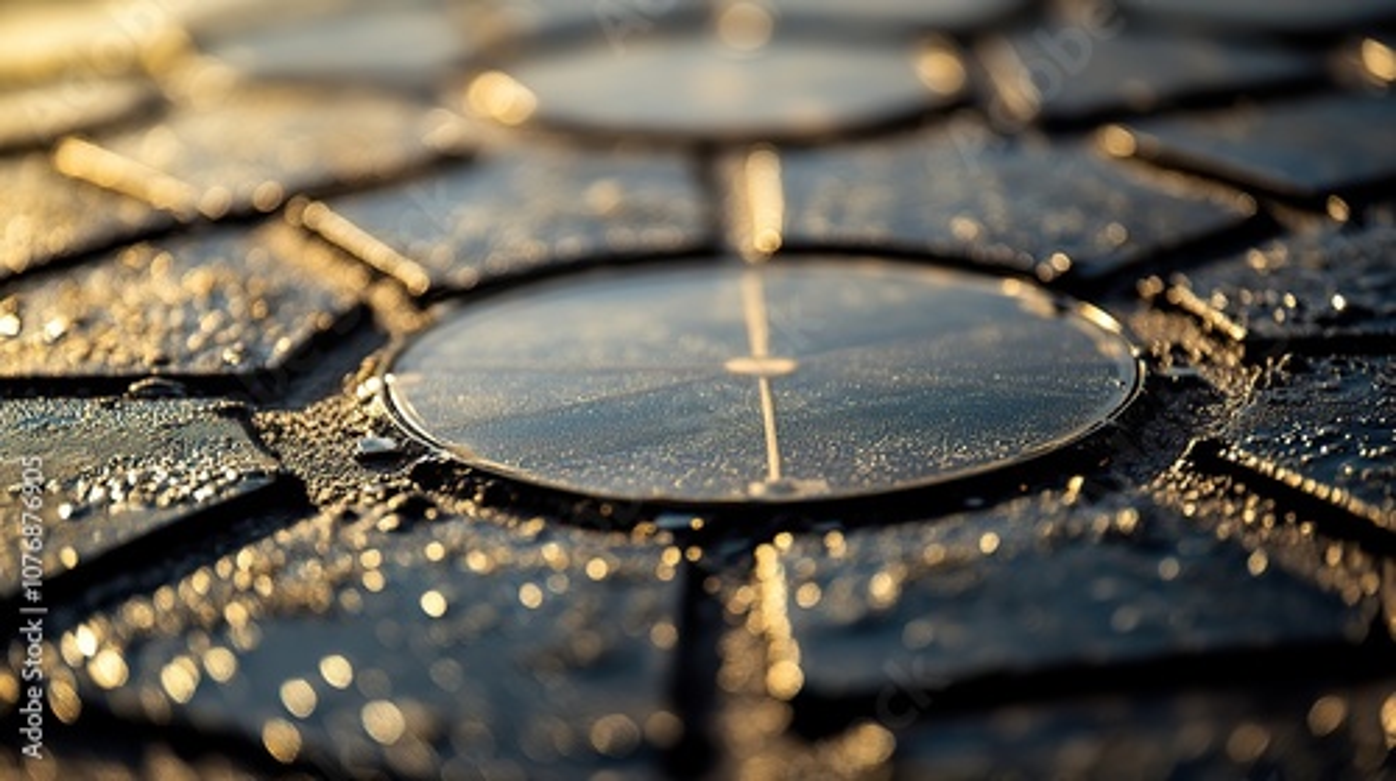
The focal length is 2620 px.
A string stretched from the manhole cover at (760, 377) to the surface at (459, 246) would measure 23 centimetres.
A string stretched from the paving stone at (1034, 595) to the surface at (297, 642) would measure 26 centimetres.
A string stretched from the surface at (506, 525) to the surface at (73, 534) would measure 16 centimetres.
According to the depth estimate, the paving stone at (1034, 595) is 92 centimetres from the camera.
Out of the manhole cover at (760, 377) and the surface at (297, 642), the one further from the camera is the manhole cover at (760, 377).
